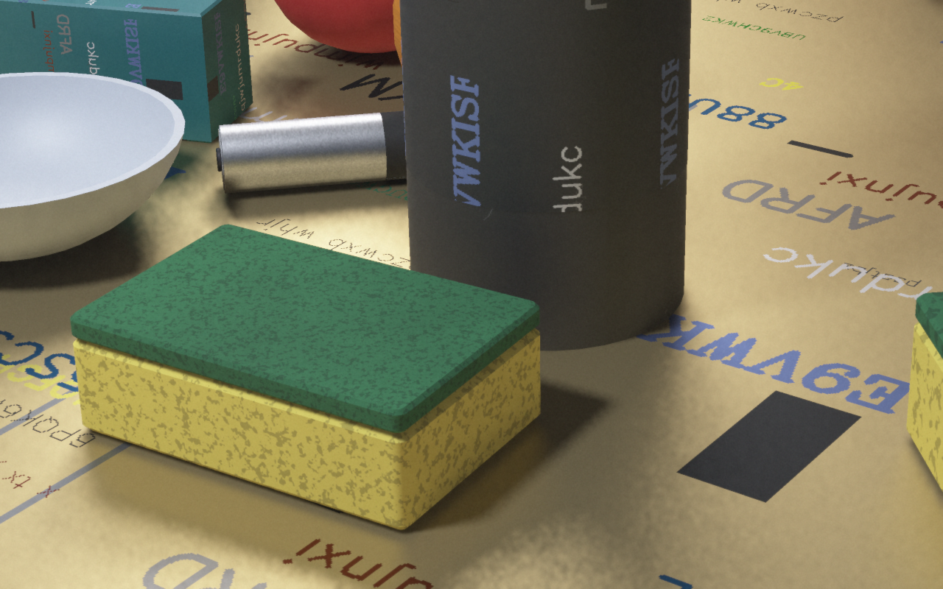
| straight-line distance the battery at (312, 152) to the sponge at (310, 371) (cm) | 17.4 |
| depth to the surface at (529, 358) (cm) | 52.4 |
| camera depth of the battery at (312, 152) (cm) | 65.7 |
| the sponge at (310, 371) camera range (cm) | 49.5 |
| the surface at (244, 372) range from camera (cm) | 49.8 |
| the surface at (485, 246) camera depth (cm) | 56.1 |
